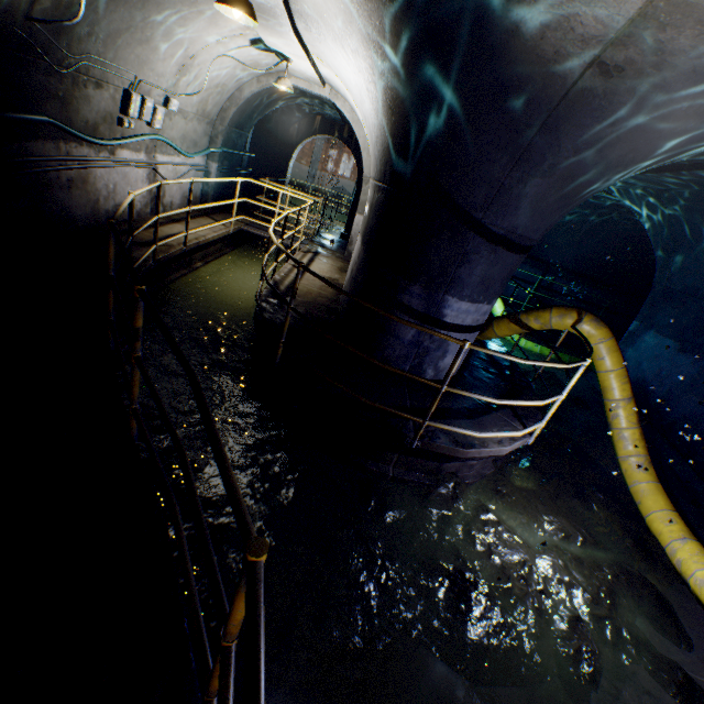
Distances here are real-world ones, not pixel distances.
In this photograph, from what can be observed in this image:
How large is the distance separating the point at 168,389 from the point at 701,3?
5887 mm

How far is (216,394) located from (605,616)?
16.9 feet

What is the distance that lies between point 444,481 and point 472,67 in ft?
14.1

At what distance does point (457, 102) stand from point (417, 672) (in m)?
4.98

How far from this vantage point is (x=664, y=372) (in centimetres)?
744

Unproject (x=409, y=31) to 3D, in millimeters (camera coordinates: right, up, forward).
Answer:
(510, 2832, 3109)

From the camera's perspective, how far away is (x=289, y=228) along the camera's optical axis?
16.5 metres

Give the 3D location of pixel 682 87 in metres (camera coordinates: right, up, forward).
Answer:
(2.53, 2.02, 2.69)

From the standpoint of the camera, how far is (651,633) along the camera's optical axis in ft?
12.0

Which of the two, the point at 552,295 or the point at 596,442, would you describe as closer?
the point at 596,442

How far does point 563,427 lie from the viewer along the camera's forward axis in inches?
292

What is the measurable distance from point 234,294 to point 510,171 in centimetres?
630

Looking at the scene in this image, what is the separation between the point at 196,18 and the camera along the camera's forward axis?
18.3 feet

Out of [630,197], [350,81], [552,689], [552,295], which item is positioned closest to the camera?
[552,689]

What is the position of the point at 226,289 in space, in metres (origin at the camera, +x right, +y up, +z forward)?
(-2.94, 1.45, 8.20)

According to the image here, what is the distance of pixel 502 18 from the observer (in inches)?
102

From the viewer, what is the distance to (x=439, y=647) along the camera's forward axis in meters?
3.00

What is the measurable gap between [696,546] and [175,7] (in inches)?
399

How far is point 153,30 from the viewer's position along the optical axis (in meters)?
5.40

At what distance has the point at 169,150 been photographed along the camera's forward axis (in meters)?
7.81

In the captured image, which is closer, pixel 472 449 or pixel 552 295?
pixel 472 449

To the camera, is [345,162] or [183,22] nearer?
[183,22]

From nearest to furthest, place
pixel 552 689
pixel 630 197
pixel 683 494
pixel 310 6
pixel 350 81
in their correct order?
pixel 552 689, pixel 310 6, pixel 350 81, pixel 683 494, pixel 630 197
